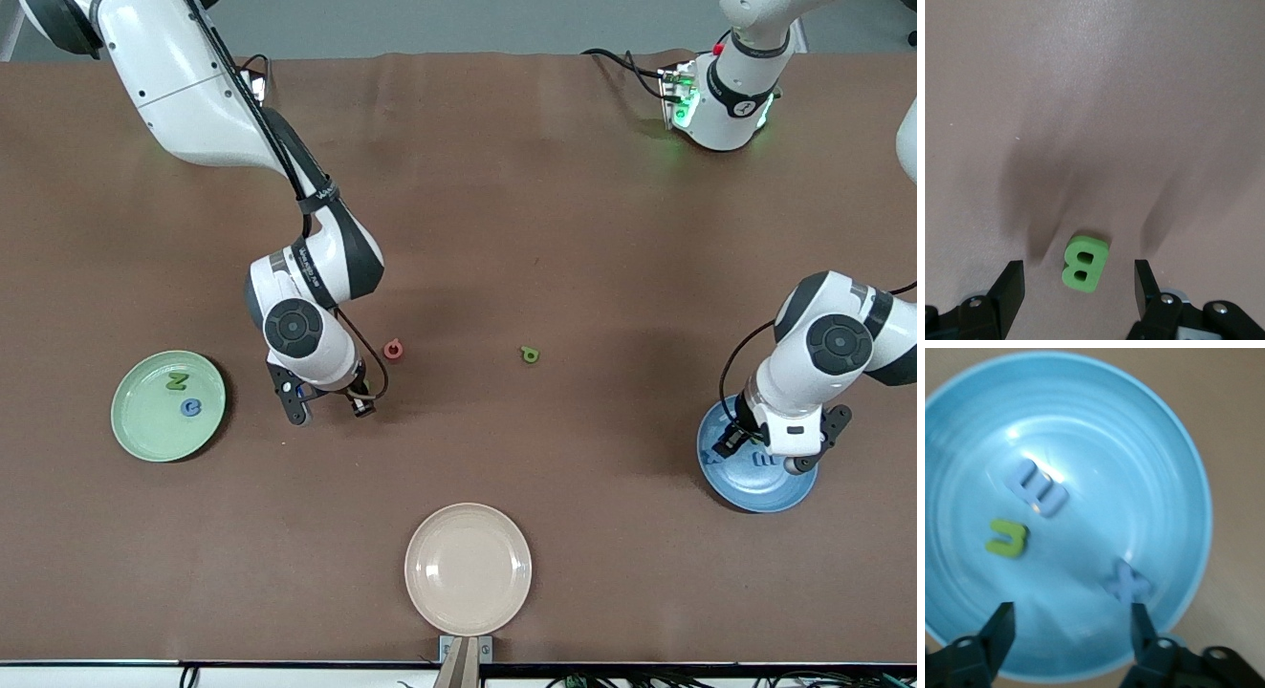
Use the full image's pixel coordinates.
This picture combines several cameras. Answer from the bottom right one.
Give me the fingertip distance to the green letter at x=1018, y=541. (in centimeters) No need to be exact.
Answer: Approximately 6 cm.
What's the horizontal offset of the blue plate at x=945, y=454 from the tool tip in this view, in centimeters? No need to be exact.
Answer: Around 8 cm left.
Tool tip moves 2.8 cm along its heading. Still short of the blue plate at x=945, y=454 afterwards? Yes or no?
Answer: No.
